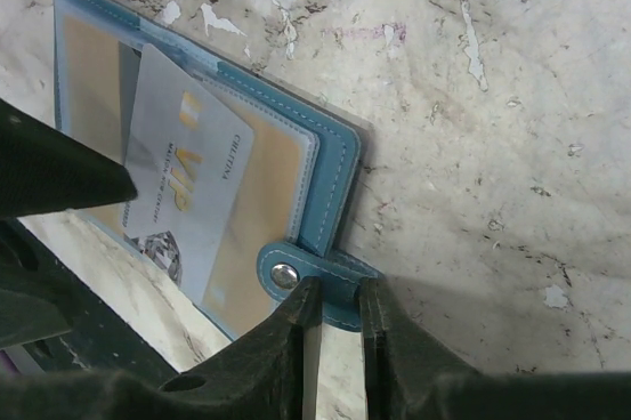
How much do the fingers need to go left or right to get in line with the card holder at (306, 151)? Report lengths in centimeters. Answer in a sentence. Measured sideways from the fingers, the position of the card holder at (306, 151) is 1.0 cm left.
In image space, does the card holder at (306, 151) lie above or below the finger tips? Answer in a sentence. In the image, the card holder at (306, 151) is above the finger tips.
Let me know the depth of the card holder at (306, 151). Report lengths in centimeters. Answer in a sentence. From where the picture was taken, the card holder at (306, 151) is about 14.3 cm away.
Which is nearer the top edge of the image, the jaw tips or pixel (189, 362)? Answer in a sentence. The jaw tips are nearer the top of the image than pixel (189, 362).
